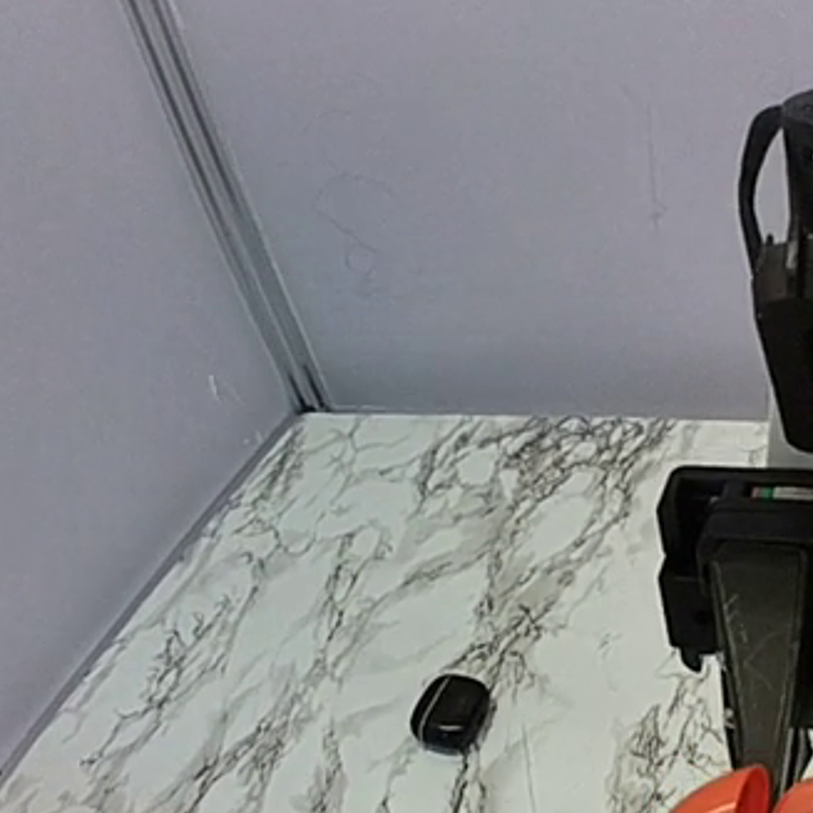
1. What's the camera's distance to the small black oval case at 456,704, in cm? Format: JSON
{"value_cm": 52.9}
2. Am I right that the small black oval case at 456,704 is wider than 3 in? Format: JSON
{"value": false}
